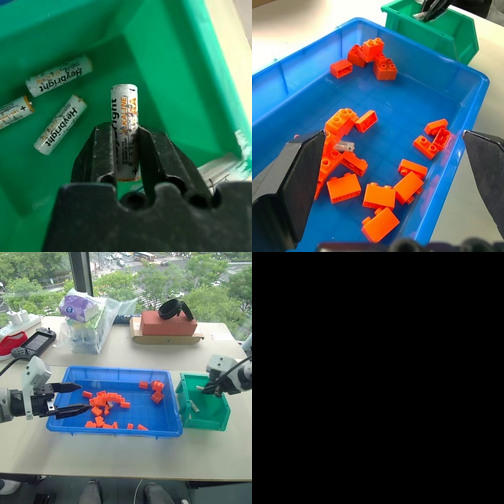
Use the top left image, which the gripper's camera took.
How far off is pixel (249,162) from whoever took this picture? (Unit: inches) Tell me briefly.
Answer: In this image, the depth of pixel (249,162) is roughly 4.6 in.
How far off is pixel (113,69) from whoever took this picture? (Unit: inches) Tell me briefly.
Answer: In this image, the depth of pixel (113,69) is roughly 6.7 in.
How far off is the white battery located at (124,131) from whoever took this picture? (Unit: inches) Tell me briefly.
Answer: In this image, the depth of the white battery located at (124,131) is roughly 3.9 in.
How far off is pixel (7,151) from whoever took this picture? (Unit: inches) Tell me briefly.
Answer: In this image, the depth of pixel (7,151) is roughly 6.1 in.
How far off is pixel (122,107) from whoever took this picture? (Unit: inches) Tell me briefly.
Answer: In this image, the depth of pixel (122,107) is roughly 4.0 in.
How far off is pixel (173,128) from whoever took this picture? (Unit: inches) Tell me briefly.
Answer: In this image, the depth of pixel (173,128) is roughly 6.8 in.
